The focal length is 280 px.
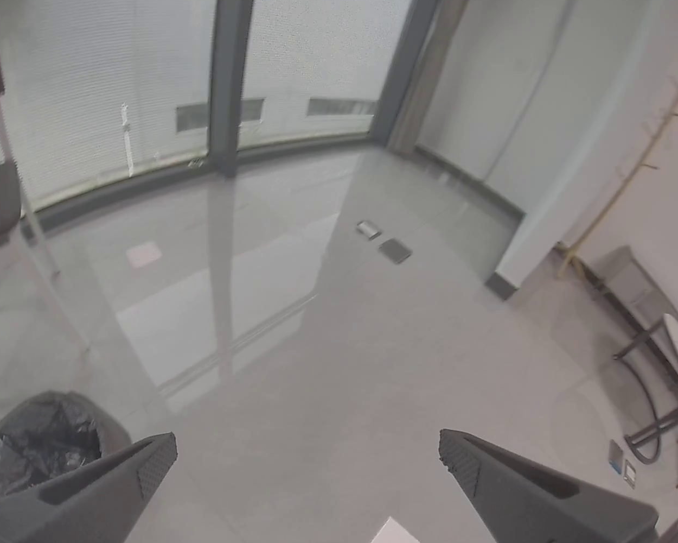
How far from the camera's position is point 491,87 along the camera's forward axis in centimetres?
183.4

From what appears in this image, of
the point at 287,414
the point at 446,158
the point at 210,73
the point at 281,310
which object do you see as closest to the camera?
the point at 287,414

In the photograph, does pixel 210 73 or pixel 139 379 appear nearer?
pixel 139 379

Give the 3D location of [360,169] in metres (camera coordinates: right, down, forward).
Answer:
(0.157, -0.694, 1.874)

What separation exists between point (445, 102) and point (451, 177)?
627mm

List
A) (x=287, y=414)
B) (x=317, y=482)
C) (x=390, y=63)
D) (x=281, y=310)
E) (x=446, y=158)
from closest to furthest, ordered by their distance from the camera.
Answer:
(x=317, y=482), (x=287, y=414), (x=281, y=310), (x=390, y=63), (x=446, y=158)

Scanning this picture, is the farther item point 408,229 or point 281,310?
point 408,229

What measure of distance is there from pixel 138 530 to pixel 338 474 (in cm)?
47.6

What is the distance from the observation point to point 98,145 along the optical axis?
2.796 feet

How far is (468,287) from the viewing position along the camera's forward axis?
126.9 centimetres

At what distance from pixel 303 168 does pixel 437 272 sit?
38.74 inches

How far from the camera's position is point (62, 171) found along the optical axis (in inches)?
30.56

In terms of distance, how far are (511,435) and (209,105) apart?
182.5 centimetres

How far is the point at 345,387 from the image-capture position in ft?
2.45

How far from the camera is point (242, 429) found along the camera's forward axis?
1.914ft

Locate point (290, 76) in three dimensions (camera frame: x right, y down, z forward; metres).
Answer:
(-0.241, -1.083, 1.375)

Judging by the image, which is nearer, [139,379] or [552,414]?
[139,379]

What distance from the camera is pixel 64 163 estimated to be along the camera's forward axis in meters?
0.77

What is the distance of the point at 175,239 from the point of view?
3.127 ft

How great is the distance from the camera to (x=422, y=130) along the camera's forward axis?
2.33 metres

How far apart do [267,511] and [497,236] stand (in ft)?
6.44

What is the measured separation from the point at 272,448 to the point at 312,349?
0.31 m

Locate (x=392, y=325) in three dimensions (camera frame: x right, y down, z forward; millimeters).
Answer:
(188, 185, 966)
